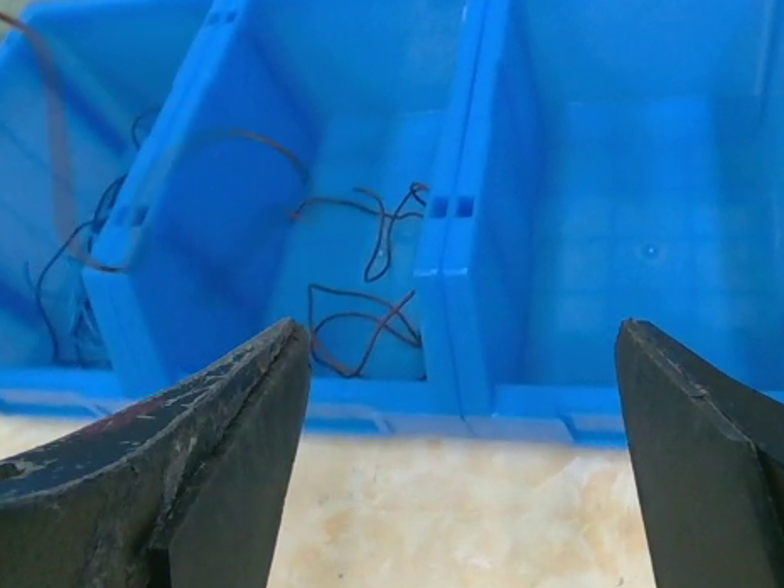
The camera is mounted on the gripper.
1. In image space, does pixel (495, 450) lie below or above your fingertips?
below
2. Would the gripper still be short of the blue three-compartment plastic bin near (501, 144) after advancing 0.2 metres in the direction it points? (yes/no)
no
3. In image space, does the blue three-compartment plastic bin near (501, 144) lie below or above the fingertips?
above
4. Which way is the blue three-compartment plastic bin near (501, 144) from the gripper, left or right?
right
